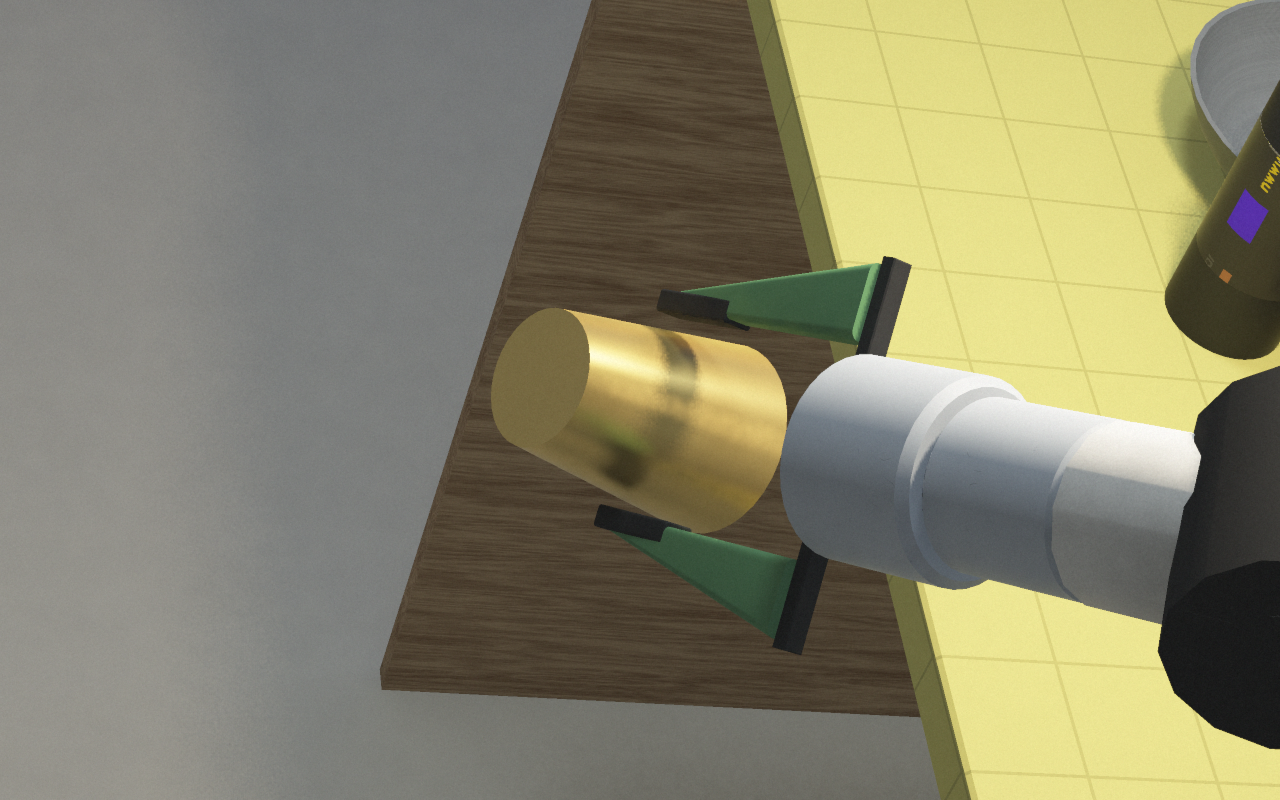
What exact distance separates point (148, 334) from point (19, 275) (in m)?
0.122

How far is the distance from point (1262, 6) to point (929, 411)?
2.254 ft

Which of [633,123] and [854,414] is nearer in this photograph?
[854,414]

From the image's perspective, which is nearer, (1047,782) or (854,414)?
(854,414)

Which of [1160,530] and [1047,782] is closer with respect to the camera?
[1160,530]

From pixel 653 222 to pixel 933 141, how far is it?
50.1cm

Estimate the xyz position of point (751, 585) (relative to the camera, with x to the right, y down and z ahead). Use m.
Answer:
(0.037, 0.061, 0.951)

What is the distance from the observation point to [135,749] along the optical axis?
7.053 ft

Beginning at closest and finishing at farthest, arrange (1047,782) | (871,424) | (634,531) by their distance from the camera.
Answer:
(871,424) < (634,531) < (1047,782)

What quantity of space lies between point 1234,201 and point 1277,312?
0.202ft

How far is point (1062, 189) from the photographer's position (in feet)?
4.682

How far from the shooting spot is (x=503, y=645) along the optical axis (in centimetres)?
222.6

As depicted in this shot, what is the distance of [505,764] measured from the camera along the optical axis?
222.9 centimetres

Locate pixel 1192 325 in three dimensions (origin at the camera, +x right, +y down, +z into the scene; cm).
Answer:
(26.3, -3.5, 136.9)

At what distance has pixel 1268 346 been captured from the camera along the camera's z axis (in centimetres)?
137.3

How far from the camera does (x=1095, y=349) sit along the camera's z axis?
4.431 feet

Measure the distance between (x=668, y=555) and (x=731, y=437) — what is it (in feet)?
0.184

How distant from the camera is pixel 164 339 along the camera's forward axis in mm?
2442

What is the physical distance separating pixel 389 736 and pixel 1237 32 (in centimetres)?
99.1

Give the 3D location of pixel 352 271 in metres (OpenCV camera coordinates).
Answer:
(-0.255, -0.114, 2.557)

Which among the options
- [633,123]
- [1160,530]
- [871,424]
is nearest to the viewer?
[1160,530]

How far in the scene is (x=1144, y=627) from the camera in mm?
1234

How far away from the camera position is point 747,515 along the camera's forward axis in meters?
2.148
